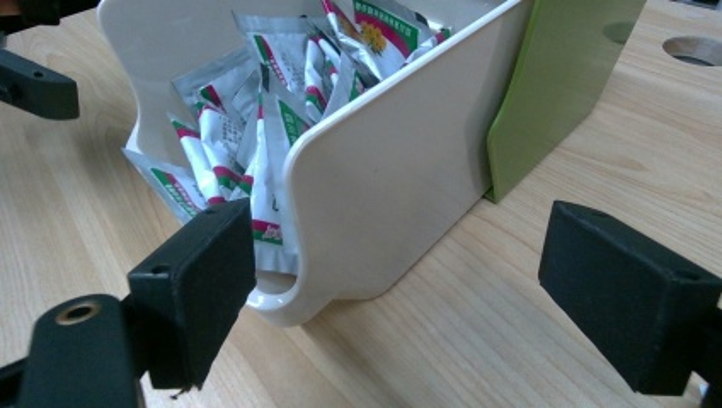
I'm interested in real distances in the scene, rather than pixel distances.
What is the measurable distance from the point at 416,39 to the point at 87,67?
1.149 ft

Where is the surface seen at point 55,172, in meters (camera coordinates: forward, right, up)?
(0.257, -0.214, 0.022)

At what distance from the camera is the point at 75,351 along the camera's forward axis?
0.167 ft

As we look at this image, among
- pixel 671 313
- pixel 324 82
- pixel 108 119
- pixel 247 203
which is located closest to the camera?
pixel 671 313

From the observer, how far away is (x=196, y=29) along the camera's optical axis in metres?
0.176

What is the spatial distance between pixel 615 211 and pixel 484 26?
0.147m

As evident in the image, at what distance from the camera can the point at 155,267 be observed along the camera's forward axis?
63 mm

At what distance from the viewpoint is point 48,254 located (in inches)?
8.27

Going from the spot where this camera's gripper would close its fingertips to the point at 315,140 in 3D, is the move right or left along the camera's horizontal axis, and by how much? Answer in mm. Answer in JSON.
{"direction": "left", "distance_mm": 19}

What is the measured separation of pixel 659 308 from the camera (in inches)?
2.50

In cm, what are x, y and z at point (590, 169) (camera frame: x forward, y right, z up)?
(22.2, 13.9, 2.1)

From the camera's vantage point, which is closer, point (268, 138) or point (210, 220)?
point (210, 220)

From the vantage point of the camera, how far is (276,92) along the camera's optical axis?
0.171 metres

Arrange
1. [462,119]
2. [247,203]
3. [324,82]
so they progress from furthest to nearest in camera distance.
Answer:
[324,82] > [462,119] > [247,203]

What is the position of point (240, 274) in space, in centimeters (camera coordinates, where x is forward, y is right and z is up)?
(8.3, -2.7, -1.6)

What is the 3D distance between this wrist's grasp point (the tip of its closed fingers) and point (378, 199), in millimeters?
15

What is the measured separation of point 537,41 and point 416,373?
0.136m

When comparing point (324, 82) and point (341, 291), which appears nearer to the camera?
point (341, 291)

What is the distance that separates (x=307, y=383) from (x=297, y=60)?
157mm

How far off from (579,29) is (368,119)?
11.7 cm

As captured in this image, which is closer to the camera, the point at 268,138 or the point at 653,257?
the point at 653,257

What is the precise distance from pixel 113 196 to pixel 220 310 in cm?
21.0

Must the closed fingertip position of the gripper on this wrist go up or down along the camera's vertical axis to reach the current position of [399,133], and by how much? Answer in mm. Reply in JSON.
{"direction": "up", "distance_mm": 28}

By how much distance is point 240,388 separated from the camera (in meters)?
0.156

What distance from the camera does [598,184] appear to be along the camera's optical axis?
21.4 cm

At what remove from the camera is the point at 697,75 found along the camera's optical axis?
277 millimetres

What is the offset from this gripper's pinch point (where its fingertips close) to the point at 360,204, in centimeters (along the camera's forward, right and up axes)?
(0.4, -0.9, 0.6)
